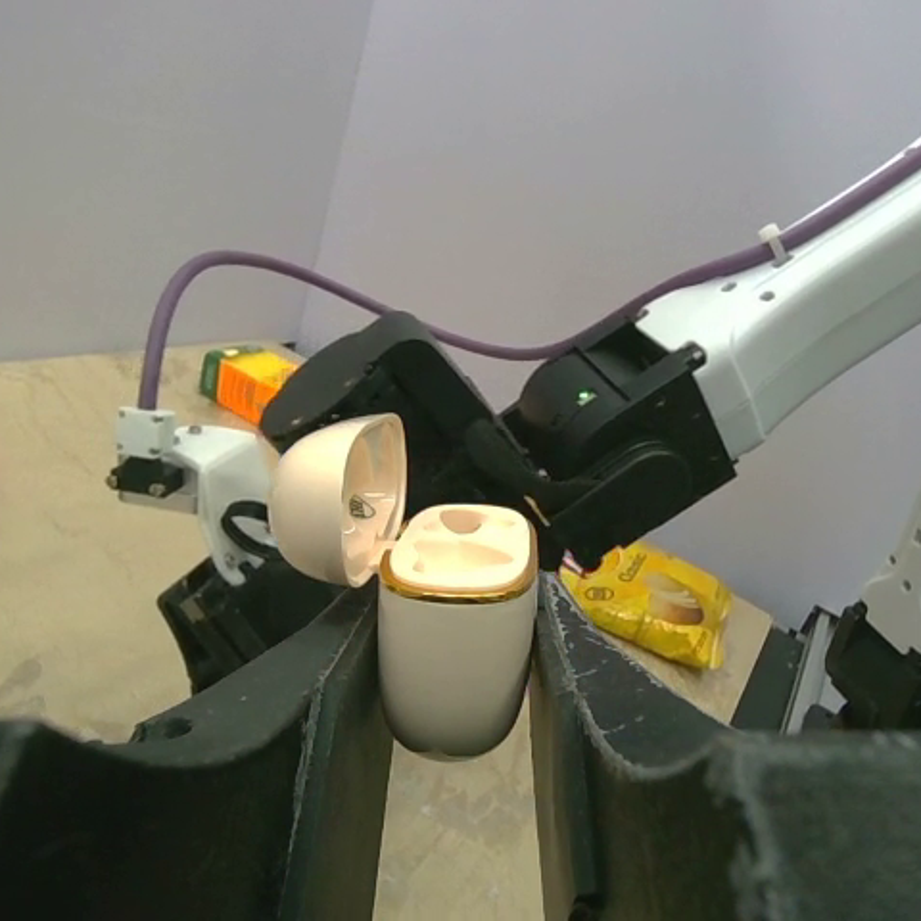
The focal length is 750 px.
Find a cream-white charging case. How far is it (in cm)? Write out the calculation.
Location: (457, 570)
Edges: (335, 425), (515, 715)
Size in pixels = √((515 - 335)² + (715 - 425)²) = 341 px
Real size ≈ 4.9 cm
Depth = focal length × real size / size in pixels = 750 × 4.9 / 341 = 10.8 cm
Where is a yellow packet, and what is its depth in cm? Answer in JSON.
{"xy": [643, 595], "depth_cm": 63.7}
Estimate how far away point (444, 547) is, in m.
0.108
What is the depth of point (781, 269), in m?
0.290
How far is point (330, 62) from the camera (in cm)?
85.6
